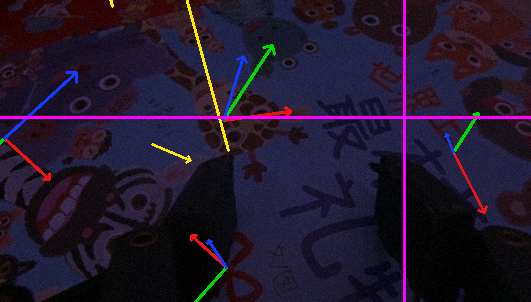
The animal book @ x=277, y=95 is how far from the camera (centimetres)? 13.8
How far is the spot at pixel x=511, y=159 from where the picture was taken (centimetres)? 11.6
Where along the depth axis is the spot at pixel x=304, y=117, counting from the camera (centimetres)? 13.1
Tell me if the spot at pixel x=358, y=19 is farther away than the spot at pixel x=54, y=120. Yes
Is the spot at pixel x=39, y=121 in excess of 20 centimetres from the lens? No
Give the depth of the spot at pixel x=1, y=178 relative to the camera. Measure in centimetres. 12.1
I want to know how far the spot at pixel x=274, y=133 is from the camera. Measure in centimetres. 12.7
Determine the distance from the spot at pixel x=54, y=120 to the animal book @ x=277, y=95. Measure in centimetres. 9.2
